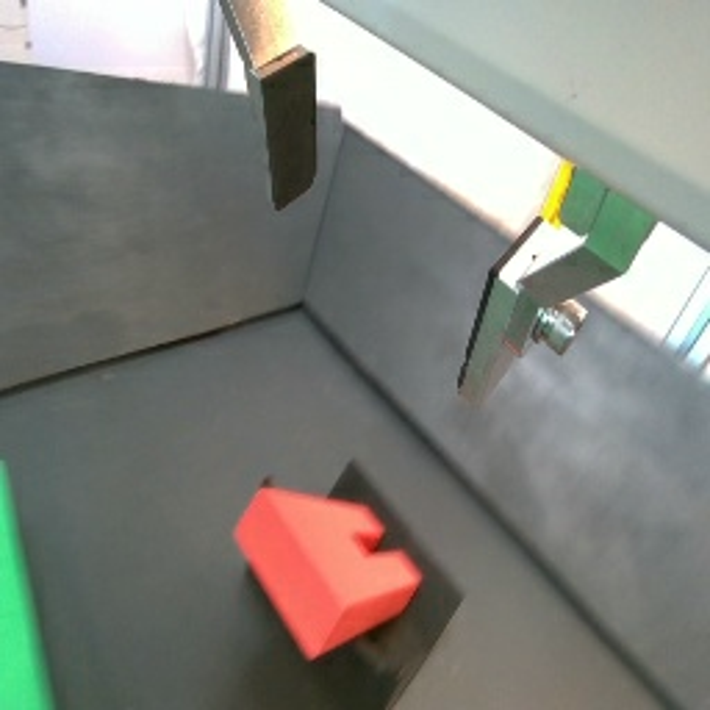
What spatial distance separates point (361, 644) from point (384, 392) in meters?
0.27

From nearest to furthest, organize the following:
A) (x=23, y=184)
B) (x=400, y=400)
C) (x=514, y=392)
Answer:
(x=23, y=184)
(x=514, y=392)
(x=400, y=400)

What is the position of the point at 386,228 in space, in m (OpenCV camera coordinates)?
(0.052, -0.125, 0.562)

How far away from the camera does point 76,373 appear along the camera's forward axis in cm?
39.3

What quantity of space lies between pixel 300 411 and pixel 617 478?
30.7 cm

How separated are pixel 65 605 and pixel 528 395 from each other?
416 millimetres

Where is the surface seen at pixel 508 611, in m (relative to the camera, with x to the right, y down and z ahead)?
(0.137, 0.161, 0.365)

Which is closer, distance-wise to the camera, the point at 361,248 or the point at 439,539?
the point at 439,539

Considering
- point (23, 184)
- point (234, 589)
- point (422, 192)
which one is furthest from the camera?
point (422, 192)

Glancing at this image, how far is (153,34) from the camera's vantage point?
0.90 metres

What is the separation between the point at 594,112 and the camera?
0.06 m

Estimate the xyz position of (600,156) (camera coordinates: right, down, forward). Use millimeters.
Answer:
(38, -22, 64)

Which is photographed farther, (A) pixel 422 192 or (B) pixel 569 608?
(A) pixel 422 192

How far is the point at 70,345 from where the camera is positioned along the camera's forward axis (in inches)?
15.12

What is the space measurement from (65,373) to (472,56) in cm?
41.7

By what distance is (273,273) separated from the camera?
538 mm

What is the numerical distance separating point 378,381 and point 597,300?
244 millimetres

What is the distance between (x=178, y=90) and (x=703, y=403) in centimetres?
57.8

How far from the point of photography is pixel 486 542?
0.41m

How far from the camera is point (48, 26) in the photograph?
77.7cm

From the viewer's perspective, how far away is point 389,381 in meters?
0.50

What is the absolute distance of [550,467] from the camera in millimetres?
422

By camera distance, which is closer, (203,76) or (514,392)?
(514,392)
